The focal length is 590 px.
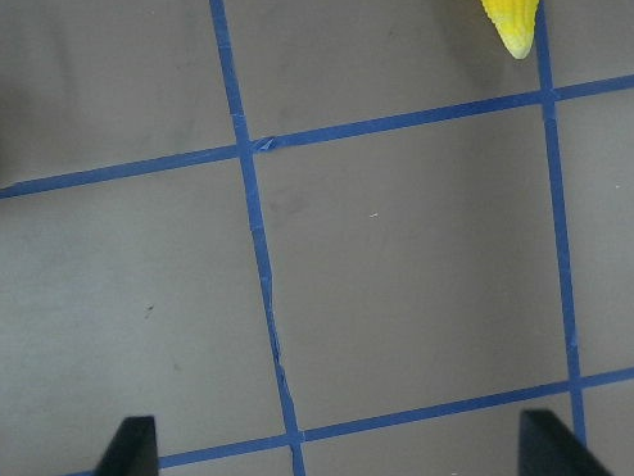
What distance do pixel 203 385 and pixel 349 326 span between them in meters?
0.127

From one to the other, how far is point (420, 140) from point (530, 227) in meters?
0.114

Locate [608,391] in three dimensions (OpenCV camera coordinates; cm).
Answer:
(24.5, 12.9, 51.3)

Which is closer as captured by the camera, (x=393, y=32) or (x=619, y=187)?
(x=393, y=32)

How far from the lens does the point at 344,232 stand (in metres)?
0.465

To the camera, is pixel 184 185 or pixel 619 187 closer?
pixel 184 185

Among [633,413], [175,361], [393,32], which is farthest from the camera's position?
[633,413]

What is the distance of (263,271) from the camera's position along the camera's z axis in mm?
466

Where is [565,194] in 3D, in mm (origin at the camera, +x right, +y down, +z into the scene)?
(196, -35, 475)

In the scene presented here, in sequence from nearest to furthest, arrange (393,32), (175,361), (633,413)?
(393,32), (175,361), (633,413)

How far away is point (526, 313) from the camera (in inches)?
19.39

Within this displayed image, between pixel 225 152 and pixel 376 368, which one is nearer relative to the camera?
pixel 225 152

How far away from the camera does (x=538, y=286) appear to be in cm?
48.9

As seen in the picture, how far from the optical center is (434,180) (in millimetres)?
463

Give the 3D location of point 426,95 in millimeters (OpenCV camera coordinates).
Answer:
(83, -108, 449)

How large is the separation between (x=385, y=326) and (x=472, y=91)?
0.196 meters

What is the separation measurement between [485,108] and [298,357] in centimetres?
24.5

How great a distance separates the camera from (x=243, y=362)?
48.0 cm

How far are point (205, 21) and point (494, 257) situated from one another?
0.288 meters

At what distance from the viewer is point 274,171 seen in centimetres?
45.1

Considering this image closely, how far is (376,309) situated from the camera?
18.91 inches

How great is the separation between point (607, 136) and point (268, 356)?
1.044ft

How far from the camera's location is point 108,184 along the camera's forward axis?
0.442 meters
